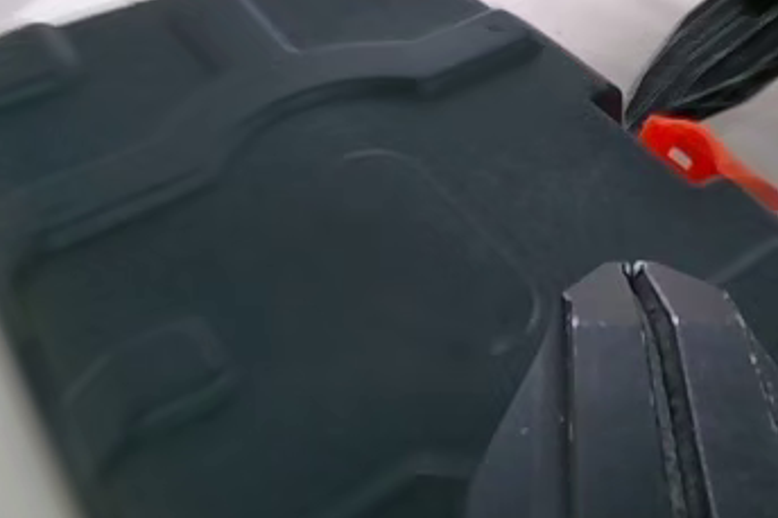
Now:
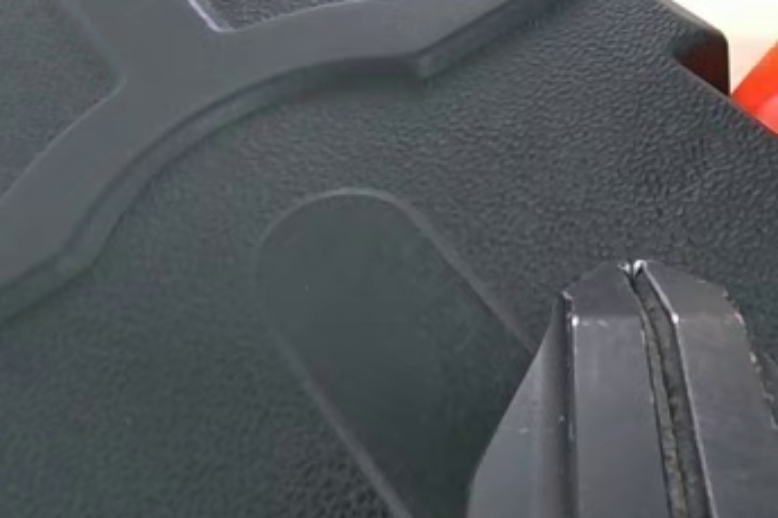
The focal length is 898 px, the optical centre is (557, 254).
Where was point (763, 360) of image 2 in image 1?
on the gripper
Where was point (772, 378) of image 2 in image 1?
on the gripper
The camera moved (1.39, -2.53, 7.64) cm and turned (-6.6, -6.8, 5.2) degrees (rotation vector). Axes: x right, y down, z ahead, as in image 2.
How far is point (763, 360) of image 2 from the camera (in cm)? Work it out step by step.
In image 1: it moves with the camera, so can't triangulate
Estimated depth ≈ 8.0 cm
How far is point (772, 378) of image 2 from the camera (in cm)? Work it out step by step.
In image 1: it moves with the camera, so can't triangulate
Estimated depth ≈ 7.7 cm
